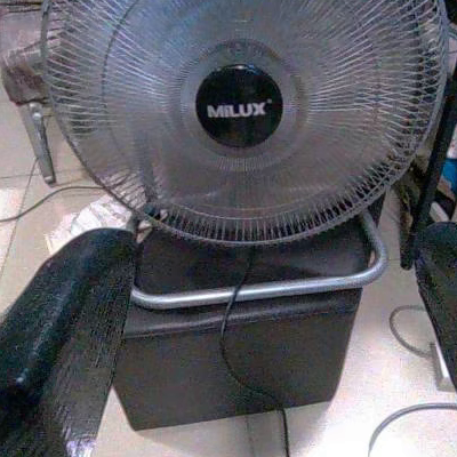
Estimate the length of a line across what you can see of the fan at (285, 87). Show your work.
Real span ≈ 42.5 cm
Edges: (48, 87), (442, 87)
Apparent span = 442 - 48 = 394 px
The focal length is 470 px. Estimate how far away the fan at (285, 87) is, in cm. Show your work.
Depth = focal length · real span / apparent span = 470 · 42.5 / 394 = 50.7 cm
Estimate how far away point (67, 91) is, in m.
0.51
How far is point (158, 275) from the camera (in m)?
0.65
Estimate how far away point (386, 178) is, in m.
0.58
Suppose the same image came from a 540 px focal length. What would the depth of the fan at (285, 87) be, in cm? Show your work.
Depth = focal length · real span / apparent span = 540 · 42.5 / 394 = 58.2 cm
